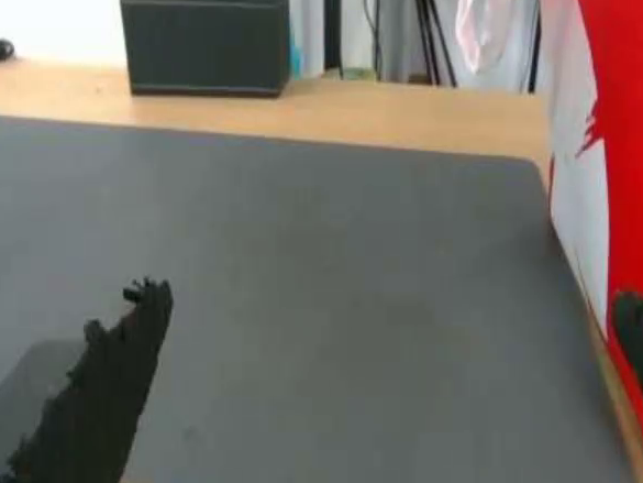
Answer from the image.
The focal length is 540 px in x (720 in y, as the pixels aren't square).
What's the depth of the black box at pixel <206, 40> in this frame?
approx. 28.2 in
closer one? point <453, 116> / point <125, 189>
point <125, 189>
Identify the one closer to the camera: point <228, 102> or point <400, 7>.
point <228, 102>
